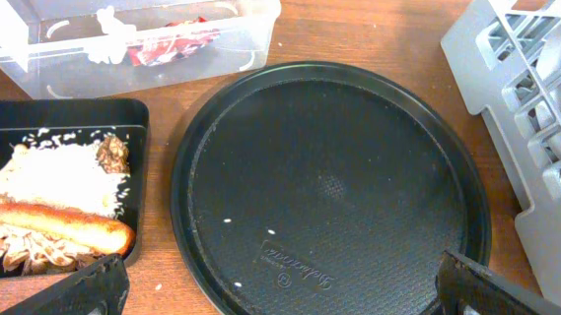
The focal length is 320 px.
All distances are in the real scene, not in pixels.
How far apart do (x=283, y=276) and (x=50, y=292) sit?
0.277m

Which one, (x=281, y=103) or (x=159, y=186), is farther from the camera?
(x=281, y=103)

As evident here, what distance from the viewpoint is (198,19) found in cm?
47.5

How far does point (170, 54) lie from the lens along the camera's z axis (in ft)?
1.210

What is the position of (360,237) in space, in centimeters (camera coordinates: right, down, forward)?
(8.9, 8.9, 35.4)

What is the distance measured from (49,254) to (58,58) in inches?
7.61

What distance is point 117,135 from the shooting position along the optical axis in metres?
0.378

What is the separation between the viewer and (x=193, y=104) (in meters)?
0.416

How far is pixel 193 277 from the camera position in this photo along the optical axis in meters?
0.298

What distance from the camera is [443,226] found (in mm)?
369

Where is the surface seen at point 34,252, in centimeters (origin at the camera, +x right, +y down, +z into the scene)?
(-22.7, 8.8, 29.5)

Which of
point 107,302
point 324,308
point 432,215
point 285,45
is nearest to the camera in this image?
point 107,302

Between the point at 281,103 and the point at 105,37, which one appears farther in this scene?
the point at 281,103

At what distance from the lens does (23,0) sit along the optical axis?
0.416 meters

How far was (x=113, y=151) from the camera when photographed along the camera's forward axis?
362mm

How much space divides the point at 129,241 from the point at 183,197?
0.068 meters

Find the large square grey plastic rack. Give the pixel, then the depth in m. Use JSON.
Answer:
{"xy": [501, 68], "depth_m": 0.409}

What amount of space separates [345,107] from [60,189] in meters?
0.349
